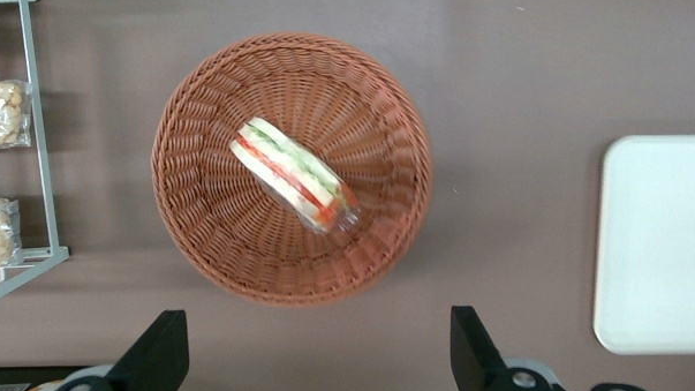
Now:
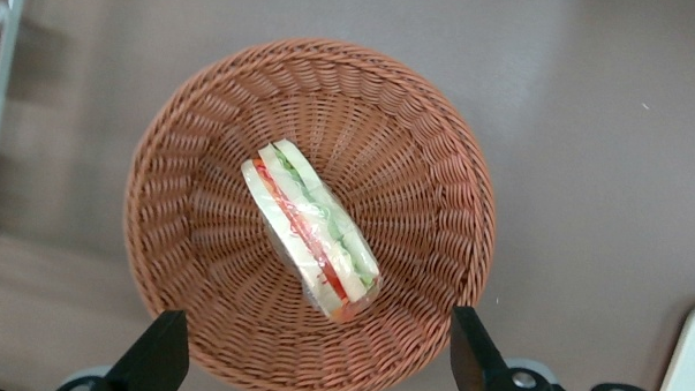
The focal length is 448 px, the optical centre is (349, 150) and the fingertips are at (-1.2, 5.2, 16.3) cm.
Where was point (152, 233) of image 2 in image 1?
[182, 214]
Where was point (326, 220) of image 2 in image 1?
[296, 161]
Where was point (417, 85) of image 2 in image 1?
[335, 47]
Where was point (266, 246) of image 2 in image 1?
[268, 200]
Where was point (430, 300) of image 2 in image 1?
[398, 202]
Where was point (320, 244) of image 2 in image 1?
[295, 177]
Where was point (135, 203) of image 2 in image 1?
[163, 195]
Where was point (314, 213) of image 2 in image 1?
[286, 159]
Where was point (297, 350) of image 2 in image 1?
[315, 270]
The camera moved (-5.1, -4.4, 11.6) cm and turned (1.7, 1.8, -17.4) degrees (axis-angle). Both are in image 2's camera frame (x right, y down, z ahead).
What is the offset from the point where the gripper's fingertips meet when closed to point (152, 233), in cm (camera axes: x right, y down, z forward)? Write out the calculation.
Same point in image 1: (182, 214)
Lens distortion: small
With the camera's turn undone = (182, 214) rotated by (-1.7, -1.8, 17.4) degrees = (152, 172)
Shift in y = 172 - 233 = -61 px
Pixels from centre = 172 - 150 = 22 px
Depth = (focal length · move down - pixels from centre · move ahead) / shift = (448 · (-4.4) - 22 · 11.6) / (-61) = (-1971.2 - 255.2) / (-61) = -2226.4 / (-61) = 36.5 cm
Right of the camera = (x - centre x) · depth / focal length = (152 - 349) · 36.5 / 448 = -16.1 cm
Down from the camera = (y - centre y) · depth / focal length = (233 - 150) · 36.5 / 448 = 6.8 cm
From the fingertips = (right, down, depth) - fingertips = (-16.1, 6.8, 36.5) - (-1.2, 5.2, 16.3) = (-14.9, 1.6, 20.2) cm
Between the fingers? no
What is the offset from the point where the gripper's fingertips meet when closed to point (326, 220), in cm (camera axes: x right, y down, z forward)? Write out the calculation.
Same point in image 1: (296, 161)
Lens distortion: small
With the camera's turn undone = (296, 161) rotated by (-1.7, -1.8, 17.4) degrees = (279, 156)
Shift in y = 156 - 220 = -64 px
Pixels from centre = 156 - 150 = 6 px
Depth = (focal length · move down - pixels from centre · move ahead) / shift = (448 · (-4.4) - 6 · 11.6) / (-64) = (-1971.2 - 69.6) / (-64) = -2040.8 / (-64) = 31.9 cm
Right of the camera = (x - centre x) · depth / focal length = (326 - 349) · 31.9 / 448 = -1.6 cm
Down from the camera = (y - centre y) · depth / focal length = (220 - 150) · 31.9 / 448 = 5.0 cm
From the fingertips = (right, down, depth) - fingertips = (-1.6, 5.0, 31.9) - (-1.2, 5.2, 16.3) = (-0.4, -0.2, 15.6) cm
Between the fingers? no
